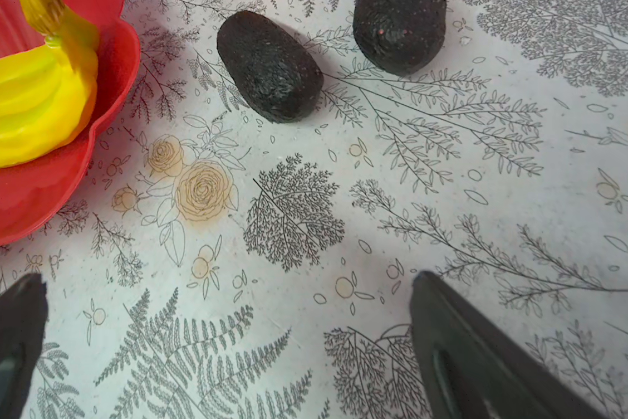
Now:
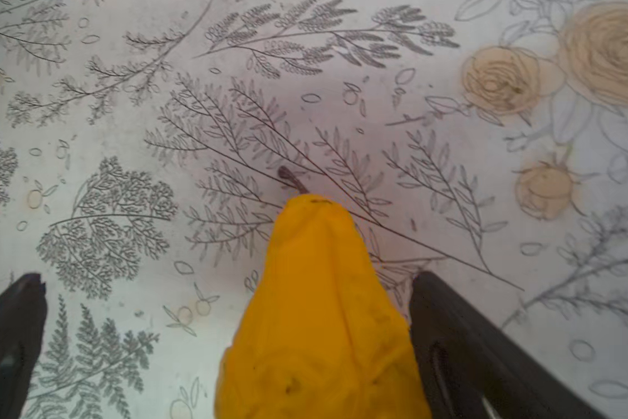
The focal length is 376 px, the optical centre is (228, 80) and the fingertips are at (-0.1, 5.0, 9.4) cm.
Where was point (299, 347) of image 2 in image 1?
out of view
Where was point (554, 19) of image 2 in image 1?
out of view
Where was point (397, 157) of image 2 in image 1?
out of view
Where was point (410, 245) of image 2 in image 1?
out of view
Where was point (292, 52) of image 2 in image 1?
out of view
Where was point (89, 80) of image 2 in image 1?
[457, 234]
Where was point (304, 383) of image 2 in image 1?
out of view
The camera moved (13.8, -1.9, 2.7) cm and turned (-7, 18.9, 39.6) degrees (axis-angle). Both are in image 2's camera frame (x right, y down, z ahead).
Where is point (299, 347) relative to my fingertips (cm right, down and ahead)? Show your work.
In image 1: out of view, so can't triangulate
Estimated depth ≈ 9.2 cm
Right of the camera ≈ 1.7 cm
Down from the camera ≈ 6.1 cm
From the fingertips = (right, down, depth) − fingertips = (1.7, 6.1, 9.2) − (-0.1, 5.0, 9.4) = (1.8, 1.1, -0.2) cm
Would closing now pinch that exact spot? yes
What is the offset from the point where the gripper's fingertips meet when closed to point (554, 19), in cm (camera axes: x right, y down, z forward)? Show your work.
In image 1: out of view, so can't triangulate
Estimated depth ≈ 14.7 cm
Right of the camera ≈ 12.8 cm
Down from the camera ≈ -2.2 cm
From the fingertips = (right, down, depth) − fingertips = (12.8, -2.2, 14.7) − (-0.1, 5.0, 9.4) = (12.9, -7.2, 5.3) cm
Would closing now pinch that exact spot? no
